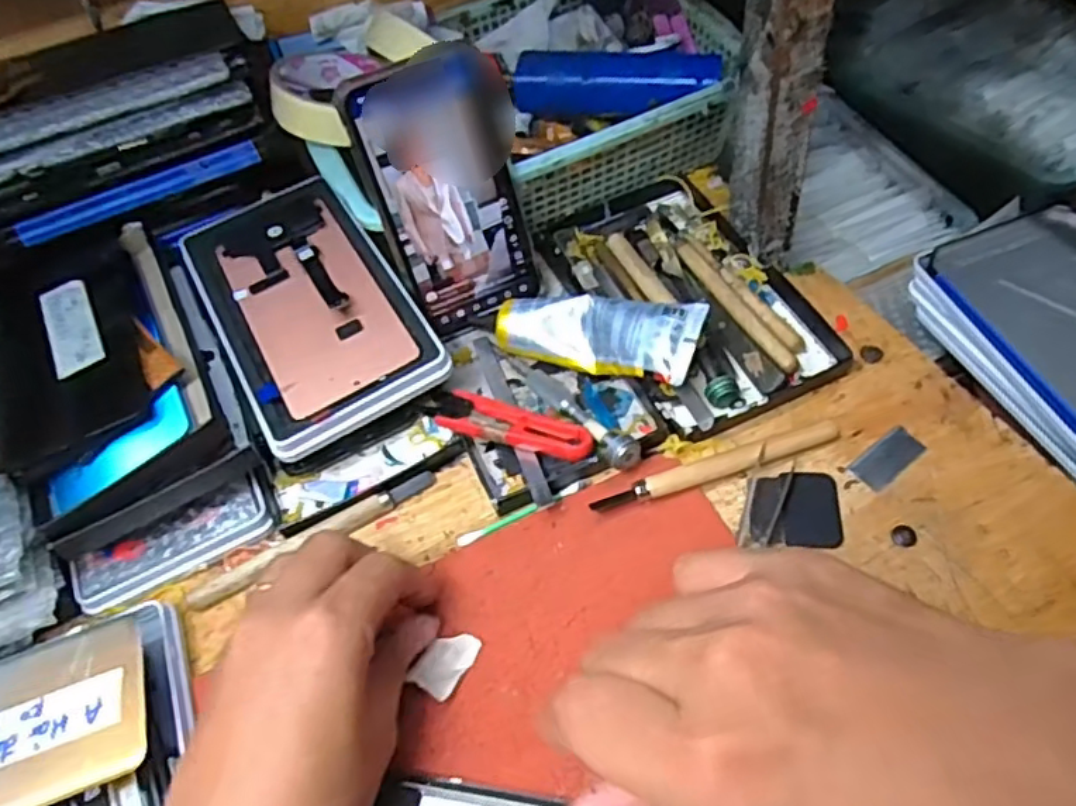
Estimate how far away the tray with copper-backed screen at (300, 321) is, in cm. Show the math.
Opposite edges: (258, 201), (370, 424)
Actual span across the line of sight ≈ 14.0 cm
Apparent span = sqrt((370 - 258)^2 + (424 - 201)^2) = 250 px
Focal length ≈ 790 px
Depth = focal length * actual span / apparent span = 790 * 14.0 / 250 = 44.2 cm
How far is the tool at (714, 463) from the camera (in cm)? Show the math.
Opposite edges: (589, 507), (838, 428)
Actual span across the line of sight ≈ 12.9 cm
Apparent span = sqrt((838 - 589)^2 + (507 - 428)^2) = 261 px
Depth = focal length * actual span / apparent span = 790 * 12.9 / 261 = 39.0 cm
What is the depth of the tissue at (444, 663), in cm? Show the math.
Opposite edges: (471, 634), (428, 695)
Actual span across the line of sight ≈ 3.3 cm
Apparent span = sqrt((471 - 428)^2 + (695 - 634)^2) = 75 px
Depth = focal length * actual span / apparent span = 790 * 3.3 / 75 = 34.8 cm
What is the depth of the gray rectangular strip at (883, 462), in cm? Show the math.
Opposite edges: (862, 482), (913, 435)
Actual span across the line of sight ≈ 3.4 cm
Apparent span = sqrt((913 - 862)^2 + (482 - 435)^2) = 69 px
Depth = focal length * actual span / apparent span = 790 * 3.4 / 69 = 38.9 cm
